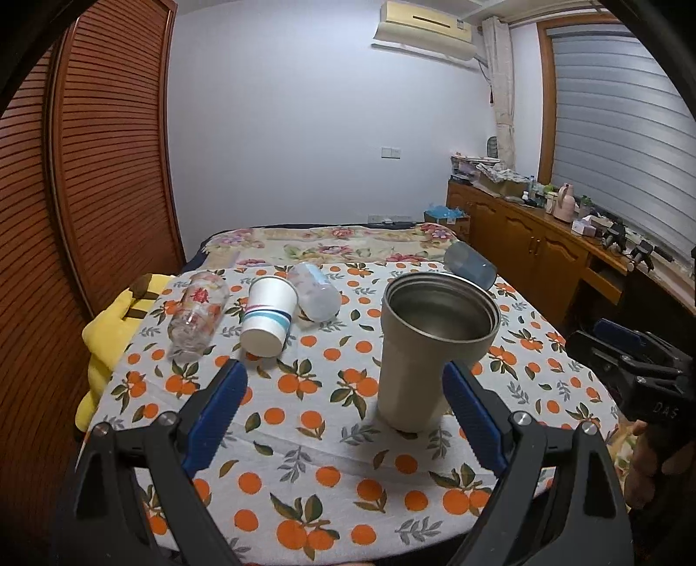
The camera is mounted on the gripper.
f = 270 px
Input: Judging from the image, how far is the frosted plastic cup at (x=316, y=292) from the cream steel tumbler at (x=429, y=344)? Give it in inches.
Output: Just about 8.5 inches.
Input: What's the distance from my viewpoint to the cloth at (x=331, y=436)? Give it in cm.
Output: Roughly 22.3 centimeters.
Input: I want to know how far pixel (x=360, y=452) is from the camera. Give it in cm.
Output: The depth is 20.9 centimeters.
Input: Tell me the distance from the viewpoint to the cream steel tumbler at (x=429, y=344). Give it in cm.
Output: Somewhere near 15.4 centimeters.
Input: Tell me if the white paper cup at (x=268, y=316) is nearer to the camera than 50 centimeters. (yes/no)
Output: Yes.
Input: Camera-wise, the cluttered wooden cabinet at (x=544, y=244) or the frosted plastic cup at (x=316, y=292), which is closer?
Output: The frosted plastic cup is nearer.
